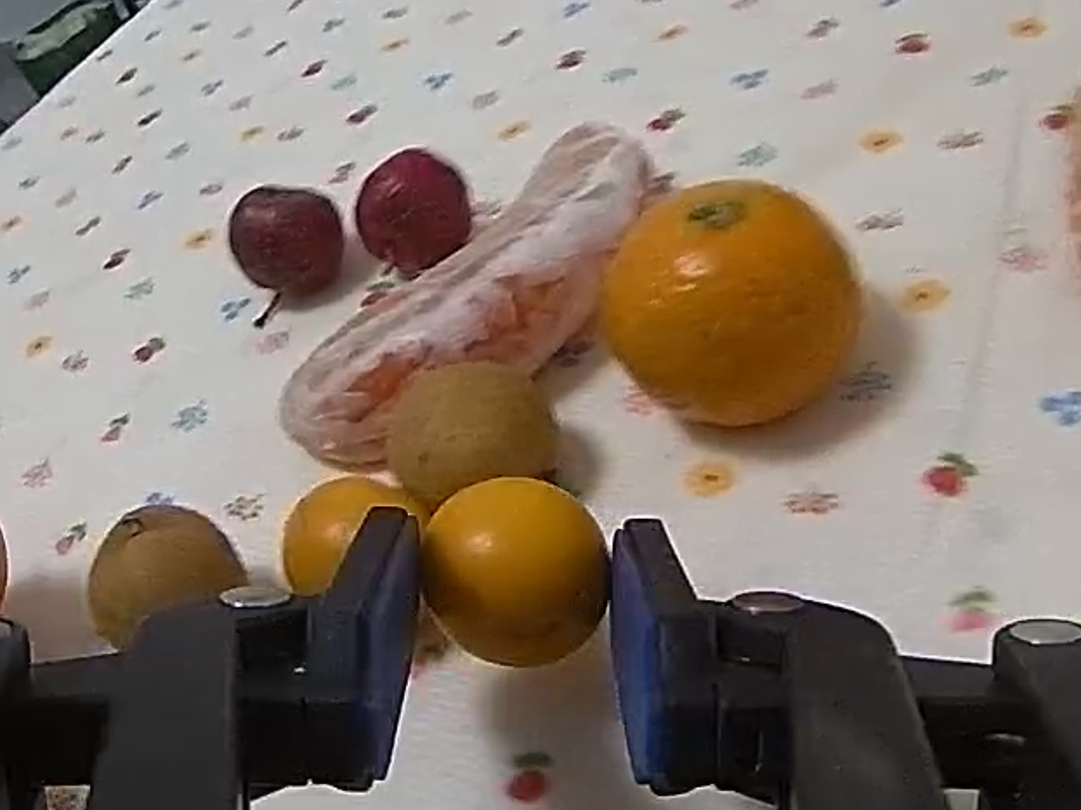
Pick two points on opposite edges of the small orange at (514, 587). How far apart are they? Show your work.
Actual size ≈ 2.1 cm
Edges: (514, 477), (514, 668)
Size in the image = 668 - 477 = 191 px
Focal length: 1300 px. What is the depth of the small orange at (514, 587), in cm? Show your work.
Distance from the camera = focal length * actual size / size in the image = 1300 * 2.1 / 191 = 14.3 cm
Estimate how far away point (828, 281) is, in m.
0.186
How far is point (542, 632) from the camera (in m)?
0.132
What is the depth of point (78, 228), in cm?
34.0
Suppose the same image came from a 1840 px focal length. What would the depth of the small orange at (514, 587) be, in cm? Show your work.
Distance from the camera = focal length * actual size / size in the image = 1840 * 2.1 / 191 = 20.2 cm
